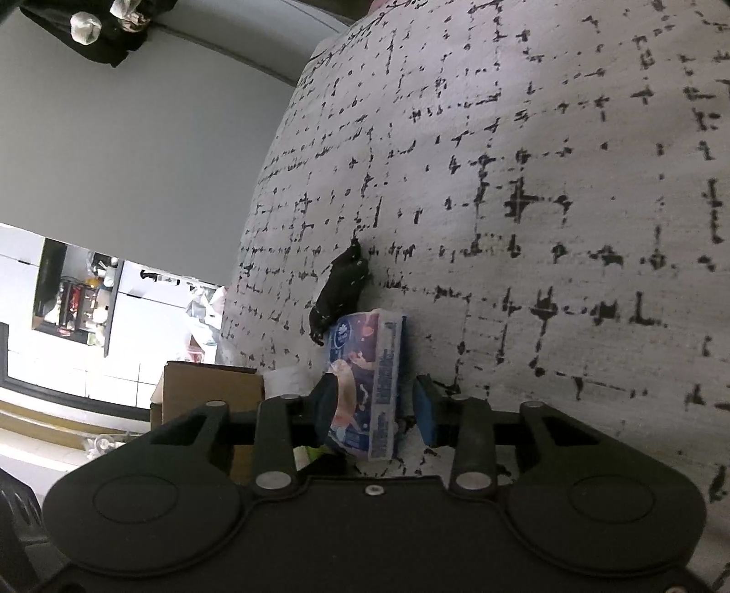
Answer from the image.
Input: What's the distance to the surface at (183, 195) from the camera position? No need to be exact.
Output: about 1.08 m
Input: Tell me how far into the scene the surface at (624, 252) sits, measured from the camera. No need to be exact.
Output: about 0.09 m
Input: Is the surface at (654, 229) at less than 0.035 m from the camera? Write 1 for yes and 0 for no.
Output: 0
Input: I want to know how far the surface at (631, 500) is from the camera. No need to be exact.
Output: about 0.04 m
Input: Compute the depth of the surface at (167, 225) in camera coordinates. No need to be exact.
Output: about 1.07 m
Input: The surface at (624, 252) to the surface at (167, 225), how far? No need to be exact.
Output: about 1.32 m
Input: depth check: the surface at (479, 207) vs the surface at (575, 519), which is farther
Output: the surface at (479, 207)
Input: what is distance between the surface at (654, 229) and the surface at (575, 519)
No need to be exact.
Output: about 0.09 m
